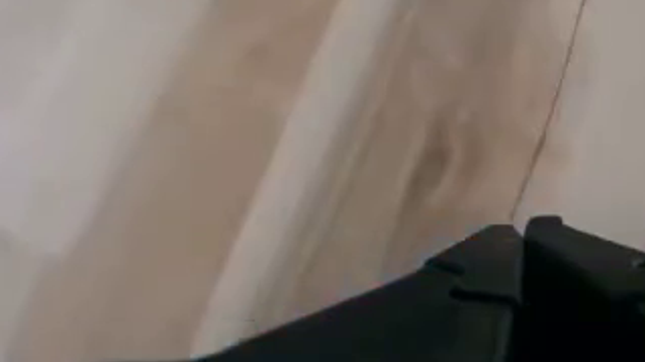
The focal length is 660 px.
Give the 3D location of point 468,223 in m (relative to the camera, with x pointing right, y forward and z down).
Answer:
(0.044, 0.192, 0.013)

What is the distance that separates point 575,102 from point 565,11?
0.033 m

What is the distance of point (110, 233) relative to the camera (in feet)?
0.719

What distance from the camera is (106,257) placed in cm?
21.7

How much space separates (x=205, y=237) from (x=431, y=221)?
0.228ft

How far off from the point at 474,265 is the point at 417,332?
0.078ft

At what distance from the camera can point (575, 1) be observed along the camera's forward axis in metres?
0.203

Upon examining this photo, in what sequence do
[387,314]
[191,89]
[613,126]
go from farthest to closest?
1. [191,89]
2. [613,126]
3. [387,314]

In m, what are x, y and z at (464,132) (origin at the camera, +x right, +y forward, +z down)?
(0.044, 0.200, -0.015)

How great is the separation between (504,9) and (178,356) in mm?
147

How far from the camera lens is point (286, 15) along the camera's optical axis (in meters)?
0.227

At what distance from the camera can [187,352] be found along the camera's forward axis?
0.664 feet

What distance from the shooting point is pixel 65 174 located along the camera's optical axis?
0.229 meters

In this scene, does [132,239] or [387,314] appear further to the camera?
[132,239]

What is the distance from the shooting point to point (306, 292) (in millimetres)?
198

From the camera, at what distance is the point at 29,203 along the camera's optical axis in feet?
0.751

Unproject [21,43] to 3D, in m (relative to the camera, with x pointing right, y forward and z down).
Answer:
(-0.103, 0.249, -0.049)

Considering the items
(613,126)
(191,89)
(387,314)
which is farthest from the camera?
(191,89)

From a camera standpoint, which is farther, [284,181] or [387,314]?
[284,181]

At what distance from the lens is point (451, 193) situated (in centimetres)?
19.6

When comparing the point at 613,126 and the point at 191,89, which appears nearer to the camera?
the point at 613,126

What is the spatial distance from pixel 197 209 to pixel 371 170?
5.5cm

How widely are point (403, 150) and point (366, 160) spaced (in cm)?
1.2
